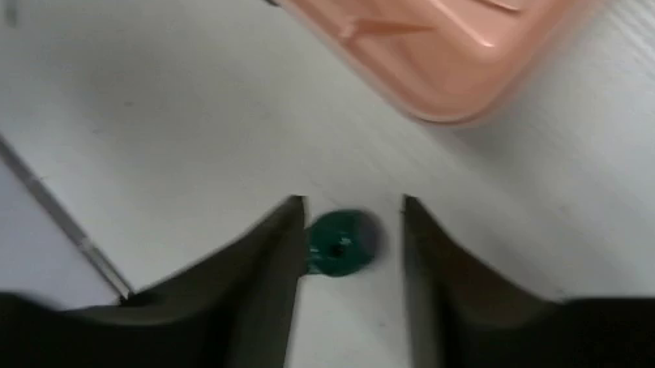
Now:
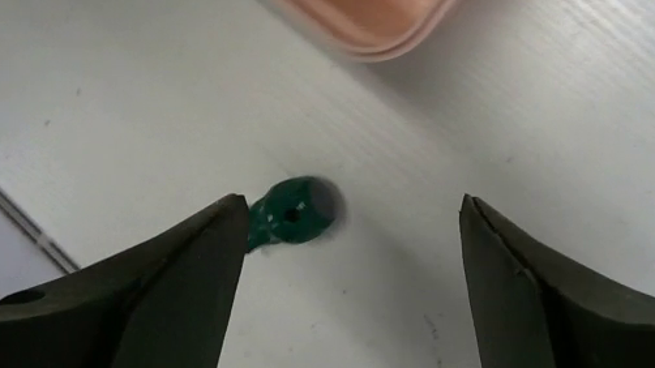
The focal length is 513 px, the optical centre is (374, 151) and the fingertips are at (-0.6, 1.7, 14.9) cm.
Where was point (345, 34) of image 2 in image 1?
[412, 94]
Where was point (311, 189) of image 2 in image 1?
[356, 225]
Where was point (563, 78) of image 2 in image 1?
[627, 130]
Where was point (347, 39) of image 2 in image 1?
[415, 102]
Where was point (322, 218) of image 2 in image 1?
[365, 254]
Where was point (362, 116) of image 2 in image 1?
[412, 152]
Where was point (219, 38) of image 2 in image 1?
[270, 62]
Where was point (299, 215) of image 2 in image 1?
[342, 250]
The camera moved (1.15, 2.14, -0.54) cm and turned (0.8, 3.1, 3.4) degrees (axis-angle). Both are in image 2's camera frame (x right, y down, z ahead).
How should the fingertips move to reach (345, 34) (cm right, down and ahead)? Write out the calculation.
In image 1: (412, 94)
Lens distortion: small
With the camera's turn undone = (412, 94) rotated by (-0.8, -3.1, -3.4) degrees = (381, 100)
Parallax in y = 100 - 34 = 66 px
Pixels from centre = 100 - 151 = -51 px
Depth = (focal length * move down - pixels from centre * move ahead) / parallax = (513 * 2.14 - (-51) * (-0.54)) / 66 = (1097.82 - 27.54) / 66 = 1070.28 / 66 = 16.2 cm
Right of the camera = (x - centre x) * depth / focal length = (345 - 374) * 16.2 / 513 = -0.9 cm
Down from the camera = (y - centre y) * depth / focal length = (34 - 151) * 16.2 / 513 = -3.7 cm
From the fingertips = (right, down, depth) - fingertips = (-0.9, -3.7, 16.2) - (-0.6, 1.7, 14.9) = (-0.3, -5.4, 1.3) cm
If I closed now, would that point be between the fingertips? no
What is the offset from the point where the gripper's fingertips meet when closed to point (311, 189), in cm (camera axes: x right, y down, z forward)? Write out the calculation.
In image 1: (356, 225)
Lens distortion: small
With the camera's turn undone = (356, 225) rotated by (-0.8, -3.1, -3.4) degrees = (333, 234)
Parallax in y = 234 - 189 = 45 px
Pixels from centre = 234 - 151 = 83 px
Depth = (focal length * move down - pixels from centre * move ahead) / parallax = (513 * 2.14 - 83 * (-0.54)) / 45 = (1097.82 - (-44.82)) / 45 = 1142.64 / 45 = 25.4 cm
Right of the camera = (x - centre x) * depth / focal length = (311 - 374) * 25.4 / 513 = -3.1 cm
Down from the camera = (y - centre y) * depth / focal length = (189 - 151) * 25.4 / 513 = 1.9 cm
From the fingertips = (right, down, depth) - fingertips = (-3.1, 1.9, 25.4) - (-0.6, 1.7, 14.9) = (-2.5, 0.2, 10.5) cm
If I closed now, would that point be between the fingertips? no
